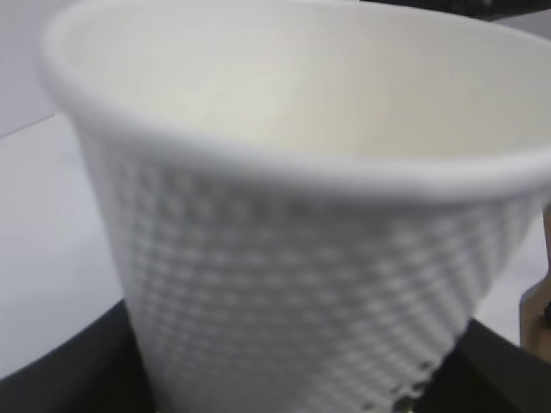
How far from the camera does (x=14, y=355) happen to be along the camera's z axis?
0.895 feet

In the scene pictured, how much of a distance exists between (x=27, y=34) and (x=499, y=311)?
568 mm

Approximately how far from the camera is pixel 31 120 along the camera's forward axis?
21.57 inches

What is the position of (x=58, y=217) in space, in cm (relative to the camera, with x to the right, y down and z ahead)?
(-20.0, 2.3, 39.3)

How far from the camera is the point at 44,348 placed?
27.9cm

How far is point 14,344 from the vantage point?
27.9 centimetres

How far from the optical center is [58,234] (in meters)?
0.374

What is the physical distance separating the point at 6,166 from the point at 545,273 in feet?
1.765

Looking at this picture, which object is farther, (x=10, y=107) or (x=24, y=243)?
(x=10, y=107)

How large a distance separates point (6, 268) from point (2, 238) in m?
0.041

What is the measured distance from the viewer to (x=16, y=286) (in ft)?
1.053

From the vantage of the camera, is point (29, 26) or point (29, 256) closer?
point (29, 256)

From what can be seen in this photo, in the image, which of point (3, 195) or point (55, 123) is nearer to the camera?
point (3, 195)

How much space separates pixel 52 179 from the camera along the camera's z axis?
44.6cm

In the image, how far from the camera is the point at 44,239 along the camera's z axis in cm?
36.6

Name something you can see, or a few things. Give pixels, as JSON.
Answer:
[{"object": "paper cup", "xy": [293, 258]}]

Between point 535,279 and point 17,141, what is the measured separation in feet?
1.844

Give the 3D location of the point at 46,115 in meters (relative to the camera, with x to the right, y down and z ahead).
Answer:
(-0.304, -0.102, 0.565)
